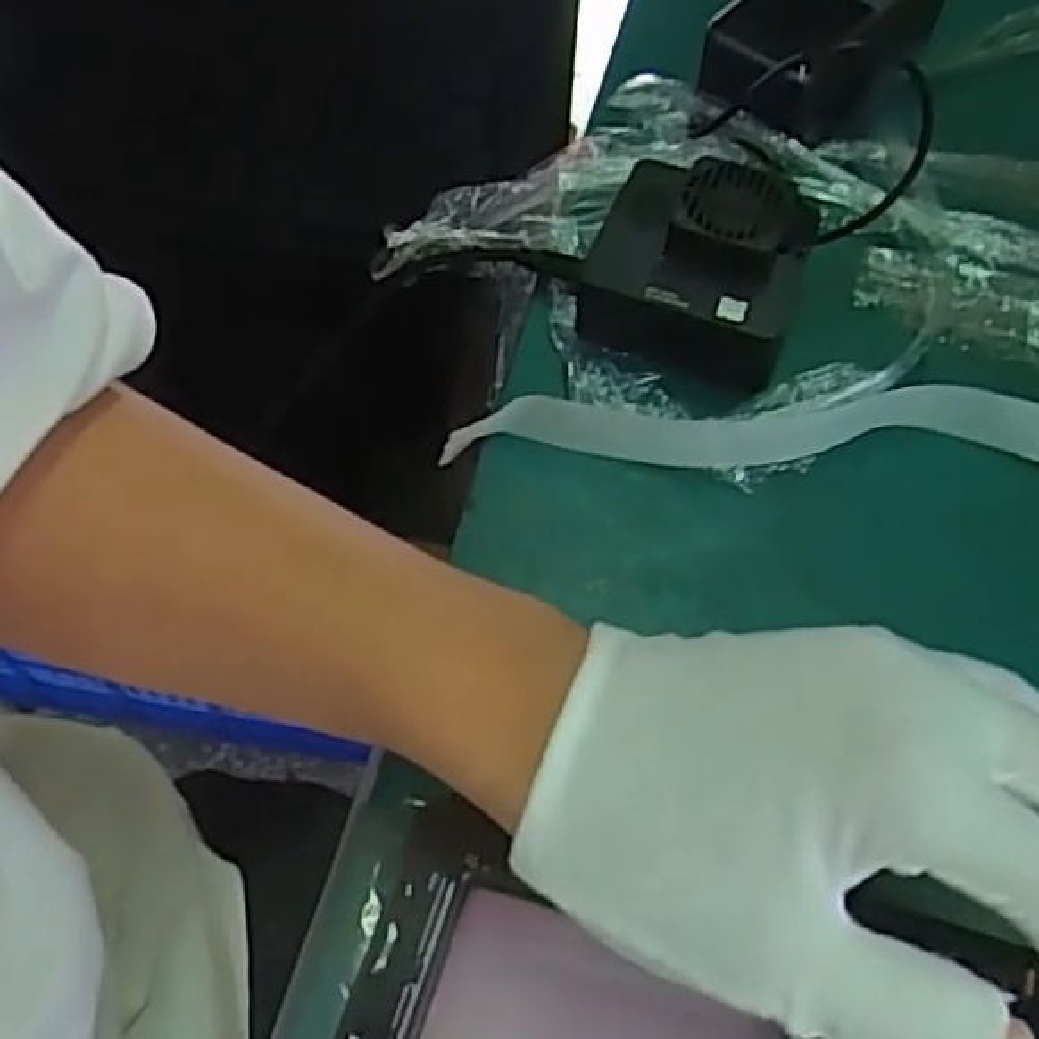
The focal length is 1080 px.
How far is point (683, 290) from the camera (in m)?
0.391
